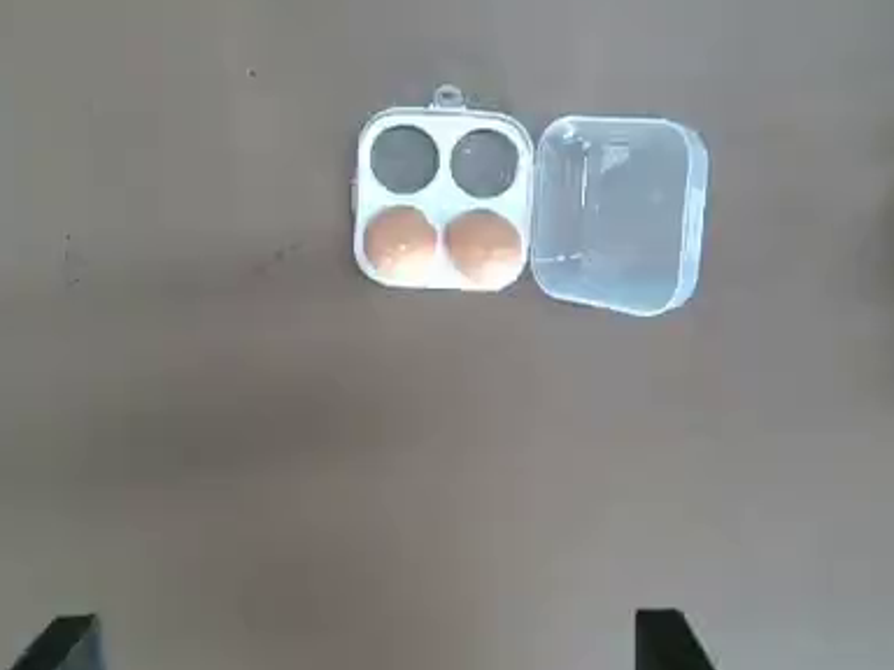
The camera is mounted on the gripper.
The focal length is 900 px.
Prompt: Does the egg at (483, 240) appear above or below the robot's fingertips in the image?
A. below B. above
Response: B.

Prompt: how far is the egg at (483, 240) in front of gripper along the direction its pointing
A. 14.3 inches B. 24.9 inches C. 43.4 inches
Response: A.

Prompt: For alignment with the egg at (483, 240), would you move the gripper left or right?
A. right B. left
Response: A.

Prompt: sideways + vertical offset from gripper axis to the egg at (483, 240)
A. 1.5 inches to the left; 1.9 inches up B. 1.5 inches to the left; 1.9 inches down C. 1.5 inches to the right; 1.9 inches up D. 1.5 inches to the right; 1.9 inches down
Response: C.

